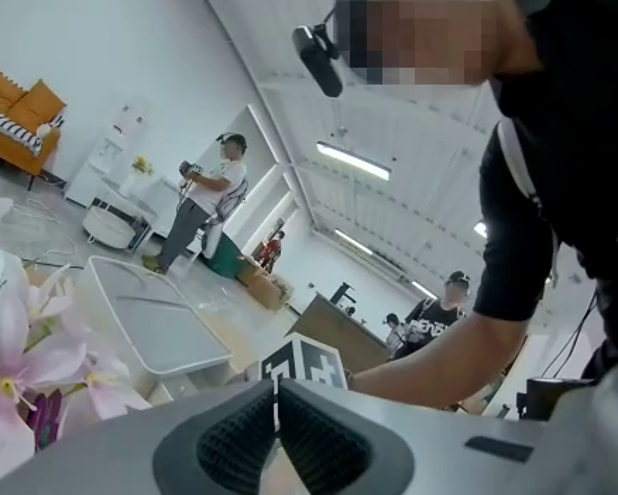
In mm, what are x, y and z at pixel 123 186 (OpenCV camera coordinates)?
(-1387, -521, 1243)

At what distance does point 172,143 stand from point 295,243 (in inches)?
158.74

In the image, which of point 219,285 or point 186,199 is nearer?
point 186,199

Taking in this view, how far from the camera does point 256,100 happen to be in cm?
314.2

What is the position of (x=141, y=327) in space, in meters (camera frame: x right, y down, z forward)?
(-0.235, 0.110, 0.227)

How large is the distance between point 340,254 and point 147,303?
573.7 cm

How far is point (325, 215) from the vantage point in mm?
5881

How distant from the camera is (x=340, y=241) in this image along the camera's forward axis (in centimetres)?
593.4

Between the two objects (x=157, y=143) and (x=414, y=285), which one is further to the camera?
(x=414, y=285)

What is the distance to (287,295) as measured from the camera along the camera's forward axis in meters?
4.44

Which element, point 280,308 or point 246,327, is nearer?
point 246,327

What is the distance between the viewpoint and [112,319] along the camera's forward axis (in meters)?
0.20

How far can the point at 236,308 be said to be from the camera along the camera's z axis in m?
2.72

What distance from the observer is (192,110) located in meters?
2.37

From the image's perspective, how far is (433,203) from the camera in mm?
3096

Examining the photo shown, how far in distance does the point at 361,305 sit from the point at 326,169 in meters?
3.36

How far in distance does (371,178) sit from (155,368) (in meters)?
3.94

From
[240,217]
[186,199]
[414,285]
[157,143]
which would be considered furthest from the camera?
[414,285]

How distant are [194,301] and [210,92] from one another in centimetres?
278.6

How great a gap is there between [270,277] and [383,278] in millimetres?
2949

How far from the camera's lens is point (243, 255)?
407.0 centimetres

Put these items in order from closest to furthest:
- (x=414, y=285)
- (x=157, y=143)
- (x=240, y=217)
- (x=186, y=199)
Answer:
(x=186, y=199) < (x=157, y=143) < (x=240, y=217) < (x=414, y=285)

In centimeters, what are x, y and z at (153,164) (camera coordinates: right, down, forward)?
(-198.3, -116.9, 227.0)
